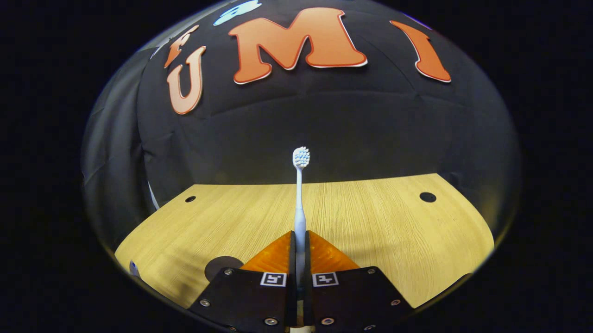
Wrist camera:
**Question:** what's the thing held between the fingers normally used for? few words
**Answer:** Brushing teeth

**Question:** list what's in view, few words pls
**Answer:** Gripper, toothbrush, wooden table, dark cloth, colored letters

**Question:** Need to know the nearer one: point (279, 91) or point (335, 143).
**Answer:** point (279, 91)

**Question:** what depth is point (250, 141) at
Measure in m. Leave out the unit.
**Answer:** 0.421

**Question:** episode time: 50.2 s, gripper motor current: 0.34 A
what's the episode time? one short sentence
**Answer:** The episode time is 50.2 s.

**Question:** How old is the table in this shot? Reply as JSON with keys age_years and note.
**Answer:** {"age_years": null, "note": "can't tell the table's age from a photo"}

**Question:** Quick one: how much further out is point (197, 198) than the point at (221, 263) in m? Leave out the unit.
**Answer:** 0.285

